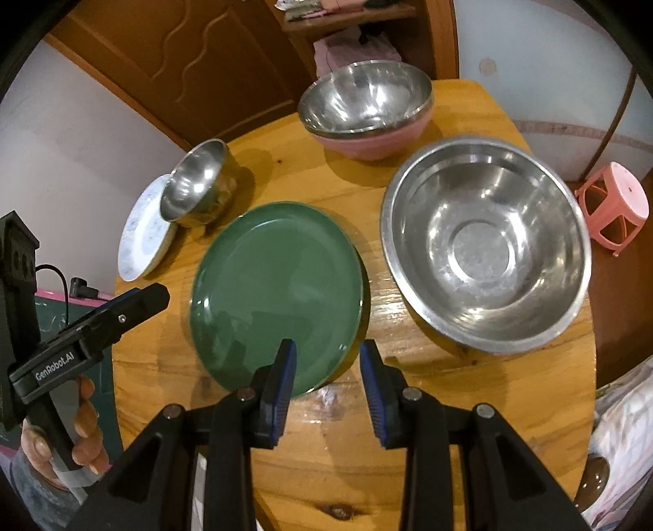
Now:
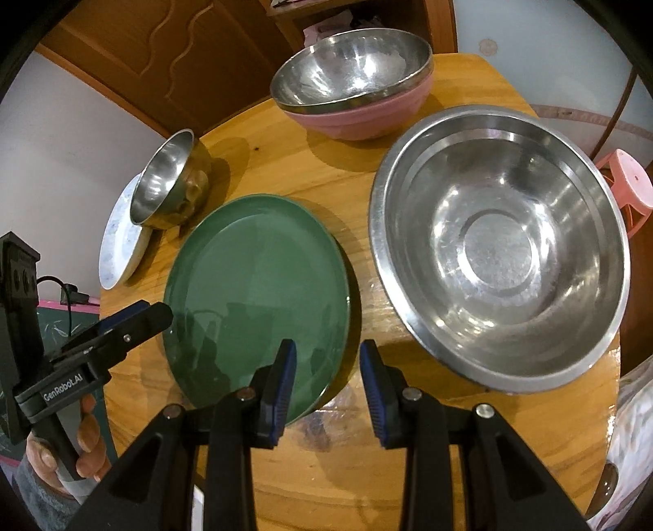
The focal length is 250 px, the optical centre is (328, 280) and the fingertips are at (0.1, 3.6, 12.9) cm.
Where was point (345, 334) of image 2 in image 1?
[358, 317]
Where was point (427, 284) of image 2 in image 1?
[425, 278]
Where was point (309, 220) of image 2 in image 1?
[330, 224]
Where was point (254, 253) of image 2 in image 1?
[279, 252]
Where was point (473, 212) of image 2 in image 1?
[460, 221]
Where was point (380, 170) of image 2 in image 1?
[389, 187]
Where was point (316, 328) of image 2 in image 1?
[332, 315]
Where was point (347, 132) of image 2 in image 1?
[362, 154]
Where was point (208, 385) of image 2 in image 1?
[230, 369]
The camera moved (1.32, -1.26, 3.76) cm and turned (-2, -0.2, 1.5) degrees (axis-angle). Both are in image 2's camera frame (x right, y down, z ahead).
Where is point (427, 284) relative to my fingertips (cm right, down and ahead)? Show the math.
Match in image 1: (425, 278)
Lens distortion: too large to triangulate
Depth ≈ 11.8 cm
Right of the camera ≈ 5.0 cm
Down from the camera ≈ 0.2 cm
Offset = (right, down, depth) - fingertips = (5.0, 0.2, 11.8) - (0.1, 3.6, 12.9) = (4.9, -3.4, -1.1) cm
Between the fingers? no
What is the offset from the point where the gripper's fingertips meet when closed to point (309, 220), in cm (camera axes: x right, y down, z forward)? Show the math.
Match in image 1: (330, 224)
Lens distortion: small
Corrected for the turn = (330, 224) rotated by (2, 0.2, -1.5) degrees = (329, 215)
Parallax in x = 329 - 309 = 20 px
Pixels from centre = 329 - 328 = 1 px
Depth = (focal length * move right - pixels from centre * move ahead) / parallax = (250 * 1.32 - 1 * 3.76) / 20 = (330 - 3.76) / 20 = 326.24 / 20 = 16.3 cm
Right of the camera = (x - centre x) * depth / focal length = (309 - 328) * 16.3 / 250 = -1.2 cm
Down from the camera = (y - centre y) * depth / focal length = (220 - 280) * 16.3 / 250 = -3.9 cm
Offset = (right, down, depth) - fingertips = (-1.2, -3.9, 16.3) - (0.1, 3.6, 12.9) = (-1.3, -7.5, 3.4) cm
Between the fingers? no
